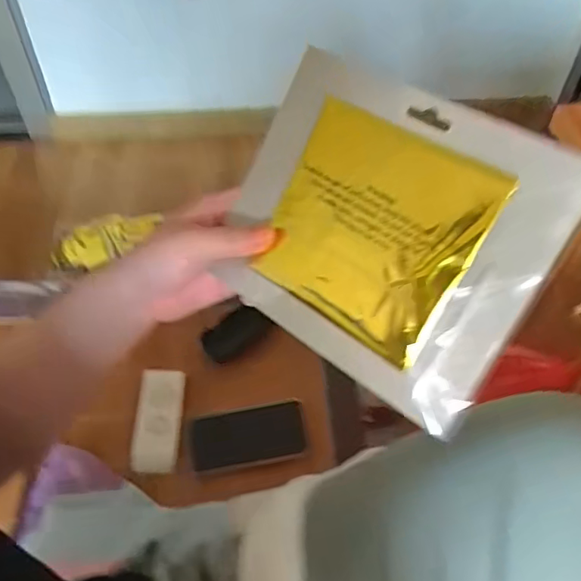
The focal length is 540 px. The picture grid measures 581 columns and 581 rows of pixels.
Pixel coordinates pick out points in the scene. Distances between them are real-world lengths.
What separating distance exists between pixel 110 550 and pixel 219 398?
21.1 cm

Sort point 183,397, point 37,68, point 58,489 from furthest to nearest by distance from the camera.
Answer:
point 37,68 > point 183,397 > point 58,489

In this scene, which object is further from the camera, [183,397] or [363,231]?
[183,397]

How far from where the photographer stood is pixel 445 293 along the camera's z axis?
300mm

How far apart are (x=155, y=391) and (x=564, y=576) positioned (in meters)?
0.51

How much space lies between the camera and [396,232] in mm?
309

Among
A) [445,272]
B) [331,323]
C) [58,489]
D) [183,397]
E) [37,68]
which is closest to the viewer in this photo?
[445,272]

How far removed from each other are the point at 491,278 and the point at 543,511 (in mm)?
150

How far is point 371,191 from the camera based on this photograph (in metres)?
0.32

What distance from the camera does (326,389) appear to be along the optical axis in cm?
70.6

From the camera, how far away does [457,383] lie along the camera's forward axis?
0.974 ft

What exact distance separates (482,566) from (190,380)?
1.493 ft

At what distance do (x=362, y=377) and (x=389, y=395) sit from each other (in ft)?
0.06

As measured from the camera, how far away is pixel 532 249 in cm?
27.8

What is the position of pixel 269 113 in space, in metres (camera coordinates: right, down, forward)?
(-0.065, -0.554, 1.679)

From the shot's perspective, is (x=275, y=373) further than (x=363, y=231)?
Yes

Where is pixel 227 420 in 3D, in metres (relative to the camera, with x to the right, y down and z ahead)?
(-0.081, 0.167, 0.702)

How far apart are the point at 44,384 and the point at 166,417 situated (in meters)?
0.26

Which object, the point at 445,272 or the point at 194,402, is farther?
the point at 194,402

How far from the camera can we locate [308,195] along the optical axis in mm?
341

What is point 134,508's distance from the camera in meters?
0.59

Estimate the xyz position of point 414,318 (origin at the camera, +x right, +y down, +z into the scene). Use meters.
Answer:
(0.071, 0.016, 0.309)

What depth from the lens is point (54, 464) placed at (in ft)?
2.13
